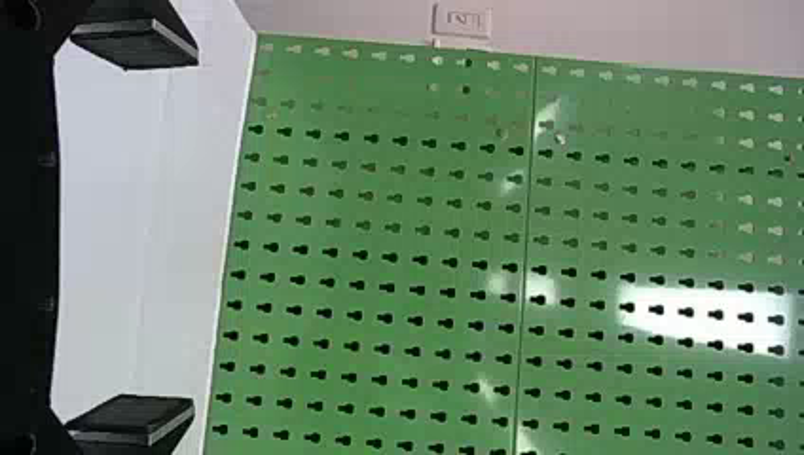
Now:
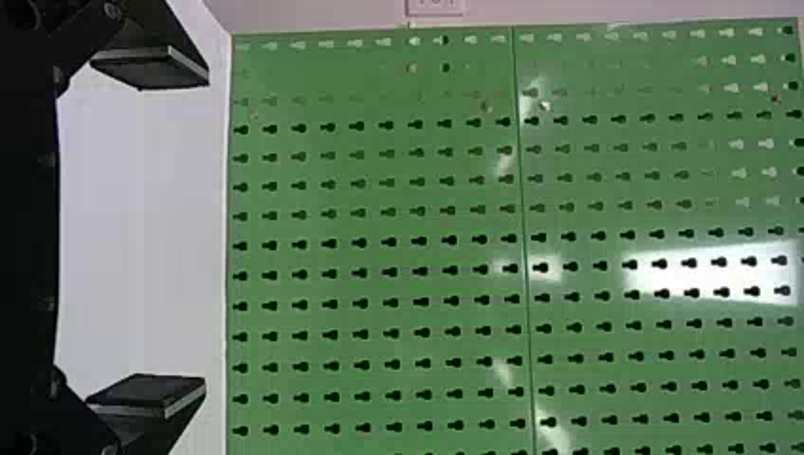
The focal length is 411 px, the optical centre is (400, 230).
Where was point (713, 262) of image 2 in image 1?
[710, 314]
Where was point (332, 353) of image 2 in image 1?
[321, 362]
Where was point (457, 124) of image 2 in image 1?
[471, 147]
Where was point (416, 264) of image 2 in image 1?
[414, 282]
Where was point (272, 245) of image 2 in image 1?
[273, 247]
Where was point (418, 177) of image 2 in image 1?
[425, 196]
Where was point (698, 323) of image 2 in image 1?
[689, 373]
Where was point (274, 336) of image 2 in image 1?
[264, 338]
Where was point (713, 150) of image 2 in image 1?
[722, 203]
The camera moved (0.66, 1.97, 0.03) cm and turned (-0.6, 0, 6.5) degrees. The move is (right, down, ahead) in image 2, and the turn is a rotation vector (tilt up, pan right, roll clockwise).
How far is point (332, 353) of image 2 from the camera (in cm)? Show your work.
Match in image 1: (321, 362)
Lens distortion: small
Without the rotation = (321, 362) rotated by (0.6, 0, -6.5) degrees = (336, 365)
Shift in y = 365 - 353 = 12 px
Pixels from centre = 365 - 230 = 135 px
Depth = (focal length × move down - pixels from centre × move ahead) / shift = (411 × 1.97 - 135 × 0.03) / 12 = (809.67 - 4.05) / 12 = 805.62 / 12 = 67.1 cm
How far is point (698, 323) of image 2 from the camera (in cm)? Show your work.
Match in image 1: (689, 373)
Lens distortion: small
Without the rotation = (689, 373) rotated by (0.6, 0, -6.5) degrees = (702, 335)
Shift in y = 335 - 323 = 12 px
Pixels from centre = 335 - 230 = 105 px
Depth = (focal length × move down - pixels from centre × move ahead) / shift = (411 × 1.97 - 105 × 0.03) / 12 = (809.67 - 3.15) / 12 = 806.52 / 12 = 67.2 cm
